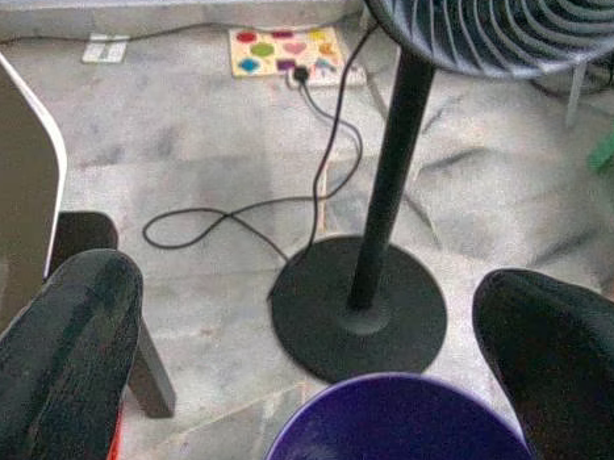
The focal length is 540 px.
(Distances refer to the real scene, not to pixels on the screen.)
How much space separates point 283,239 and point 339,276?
0.13 meters

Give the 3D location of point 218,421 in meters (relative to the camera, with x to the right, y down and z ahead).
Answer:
(-0.130, 0.285, 0.780)

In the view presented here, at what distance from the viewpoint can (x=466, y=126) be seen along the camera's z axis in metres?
1.21

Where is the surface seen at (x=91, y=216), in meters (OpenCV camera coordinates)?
(-0.187, -0.012, 0.457)

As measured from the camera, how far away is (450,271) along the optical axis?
0.97 meters

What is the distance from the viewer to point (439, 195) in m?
1.07

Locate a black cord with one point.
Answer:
(246,209)

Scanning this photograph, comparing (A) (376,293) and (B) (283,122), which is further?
(B) (283,122)

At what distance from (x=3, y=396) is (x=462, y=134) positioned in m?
1.21

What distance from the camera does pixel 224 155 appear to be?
43.22 inches

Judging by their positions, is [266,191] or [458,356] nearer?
[458,356]

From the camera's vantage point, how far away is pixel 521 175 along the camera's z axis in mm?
1127

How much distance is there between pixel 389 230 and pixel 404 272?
0.23 metres

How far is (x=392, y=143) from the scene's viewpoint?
61.7 cm

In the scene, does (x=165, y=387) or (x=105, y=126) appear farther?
(x=105, y=126)

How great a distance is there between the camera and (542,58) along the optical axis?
1.291 ft

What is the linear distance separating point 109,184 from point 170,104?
25.5 centimetres

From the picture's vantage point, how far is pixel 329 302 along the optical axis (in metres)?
0.89
